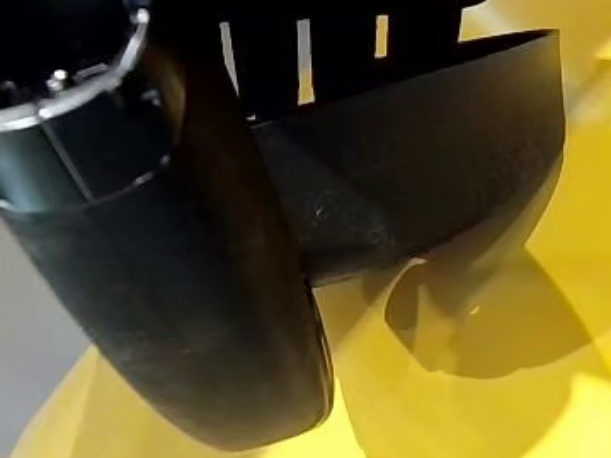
### What's the range from the camera to the spot at pixel (508, 220), in meters? Just the number.
0.120

### How far away from the viewer does the spot at pixel (402, 389) sit, in meters? Just the number.
0.120

### Along the viewing direction, how far away is the spot at pixel (501, 407), in meters? Just the number.
0.099

